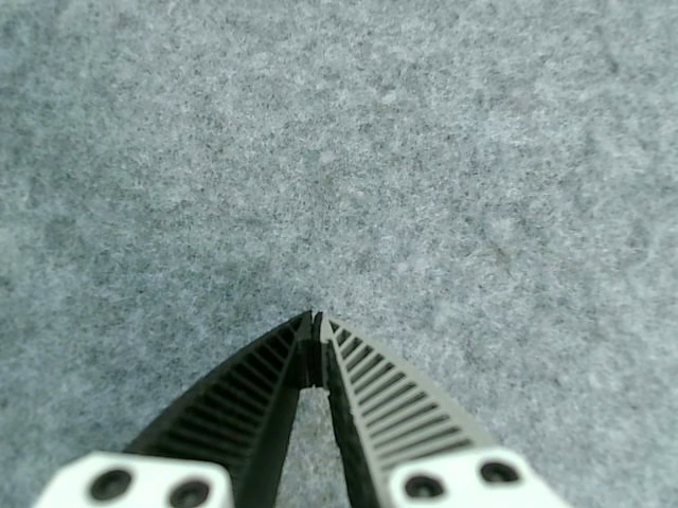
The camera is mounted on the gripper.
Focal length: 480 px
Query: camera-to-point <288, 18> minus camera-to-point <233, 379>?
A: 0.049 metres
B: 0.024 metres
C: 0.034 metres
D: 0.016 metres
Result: A
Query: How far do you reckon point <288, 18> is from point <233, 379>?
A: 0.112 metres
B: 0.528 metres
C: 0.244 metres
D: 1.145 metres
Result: A
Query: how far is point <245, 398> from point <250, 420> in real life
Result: 0.006 metres.
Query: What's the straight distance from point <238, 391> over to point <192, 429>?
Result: 0.014 metres.
